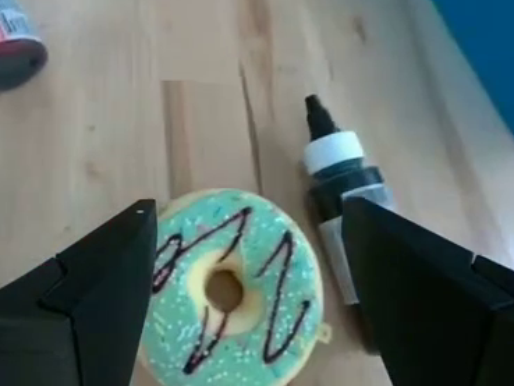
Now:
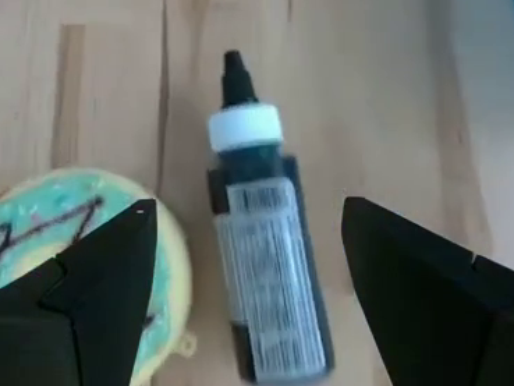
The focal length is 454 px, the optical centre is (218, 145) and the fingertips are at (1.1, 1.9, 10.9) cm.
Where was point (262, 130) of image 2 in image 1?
[348, 152]
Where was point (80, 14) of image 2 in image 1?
[175, 73]
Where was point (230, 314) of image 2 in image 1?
[344, 299]
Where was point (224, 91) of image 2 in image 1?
[310, 125]
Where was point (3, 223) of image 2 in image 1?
[174, 234]
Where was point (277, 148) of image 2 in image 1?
[362, 164]
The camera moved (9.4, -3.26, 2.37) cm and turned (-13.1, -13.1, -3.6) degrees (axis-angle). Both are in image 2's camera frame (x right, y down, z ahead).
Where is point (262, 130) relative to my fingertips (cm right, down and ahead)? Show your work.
In image 1: (348, 152)
Lens distortion: small
Corrected for the turn = (348, 152) rotated by (13.1, 13.1, 3.6) degrees = (478, 54)
Disparity in x = 478 - 262 = 216 px
Pixels from centre = 478 - 218 = 260 px
Depth = (focal length * move right - pixels from centre * move ahead) / disparity = (454 * 9.4 - 260 * 2.37) / 216 = (4267.6 - 616.2) / 216 = 3651.4 / 216 = 16.9 cm
Right of the camera = (x - centre x) * depth / focal length = (262 - 218) * 16.9 / 454 = 1.6 cm
Down from the camera = (y - centre y) * depth / focal length = (130 - 145) * 16.9 / 454 = -0.6 cm
Offset = (right, down, depth) - fingertips = (1.6, -0.6, 16.9) - (1.1, 1.9, 10.9) = (0.5, -2.5, 6.0) cm
Between the fingers? no
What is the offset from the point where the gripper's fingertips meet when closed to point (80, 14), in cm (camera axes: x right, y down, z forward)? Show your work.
In image 1: (175, 73)
Lens distortion: small
Corrected for the turn = (175, 73) rotated by (13.1, 13.1, 3.6) degrees = (289, -40)
Disparity in x = 289 - 80 = 209 px
Pixels from centre = 289 - 218 = 71 px
Depth = (focal length * move right - pixels from centre * move ahead) / disparity = (454 * 9.4 - 71 * 2.37) / 209 = (4267.6 - 168.27) / 209 = 4099.33 / 209 = 19.6 cm
Right of the camera = (x - centre x) * depth / focal length = (80 - 218) * 19.6 / 454 = -6.0 cm
Down from the camera = (y - centre y) * depth / focal length = (14 - 145) * 19.6 / 454 = -5.7 cm
Offset = (right, down, depth) - fingertips = (-6.0, -5.7, 19.6) - (1.1, 1.9, 10.9) = (-7.1, -7.6, 8.7) cm
Between the fingers? no
